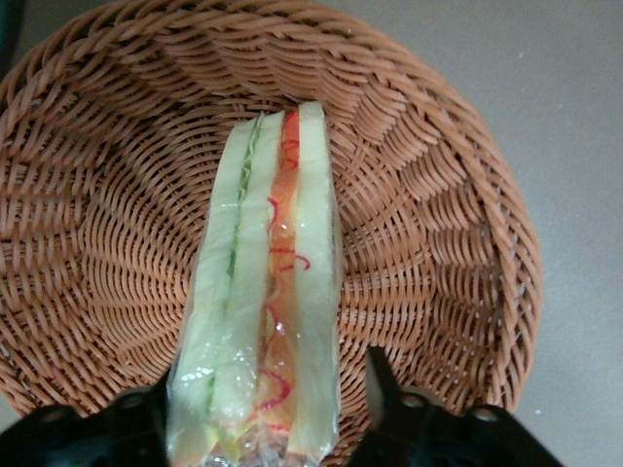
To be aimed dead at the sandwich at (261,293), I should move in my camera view up.
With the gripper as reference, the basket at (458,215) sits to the right.
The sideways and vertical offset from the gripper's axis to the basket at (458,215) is 8 centimetres to the right and 6 centimetres up.
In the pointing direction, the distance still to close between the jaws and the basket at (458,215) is 2 centimetres.
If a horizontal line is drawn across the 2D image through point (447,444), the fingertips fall above it.
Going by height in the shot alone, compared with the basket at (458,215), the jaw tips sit lower.
